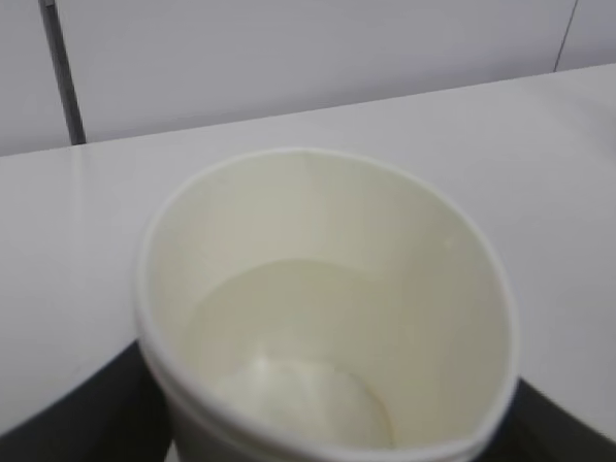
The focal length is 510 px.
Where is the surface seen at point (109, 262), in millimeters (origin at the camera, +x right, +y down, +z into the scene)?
(-83, 13, 213)

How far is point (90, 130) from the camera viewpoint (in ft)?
0.972

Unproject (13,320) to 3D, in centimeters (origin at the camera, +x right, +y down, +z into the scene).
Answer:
(-10.7, 3.2, 18.6)

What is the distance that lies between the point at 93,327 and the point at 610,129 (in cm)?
33.1

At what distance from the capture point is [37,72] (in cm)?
26.8

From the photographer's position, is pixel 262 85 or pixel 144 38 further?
pixel 262 85

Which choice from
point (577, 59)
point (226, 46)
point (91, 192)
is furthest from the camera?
point (577, 59)

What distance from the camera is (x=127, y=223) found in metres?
0.234

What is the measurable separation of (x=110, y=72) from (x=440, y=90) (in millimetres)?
244

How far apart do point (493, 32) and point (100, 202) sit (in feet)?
1.026

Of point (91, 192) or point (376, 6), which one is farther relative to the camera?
point (376, 6)

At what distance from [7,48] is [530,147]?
0.298m

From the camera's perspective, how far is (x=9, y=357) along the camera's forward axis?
17.4 centimetres

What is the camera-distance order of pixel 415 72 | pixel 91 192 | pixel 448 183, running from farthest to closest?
pixel 415 72 > pixel 448 183 > pixel 91 192

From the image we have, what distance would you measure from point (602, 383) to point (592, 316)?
0.033 metres

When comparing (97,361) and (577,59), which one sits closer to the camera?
(97,361)

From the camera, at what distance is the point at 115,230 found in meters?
0.229

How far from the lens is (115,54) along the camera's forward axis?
278 mm

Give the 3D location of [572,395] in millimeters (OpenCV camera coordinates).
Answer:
(88, 55, 175)

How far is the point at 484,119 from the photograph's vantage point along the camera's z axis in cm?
34.0

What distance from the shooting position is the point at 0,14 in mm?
246

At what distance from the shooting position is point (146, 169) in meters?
0.270

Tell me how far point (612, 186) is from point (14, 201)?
0.308m
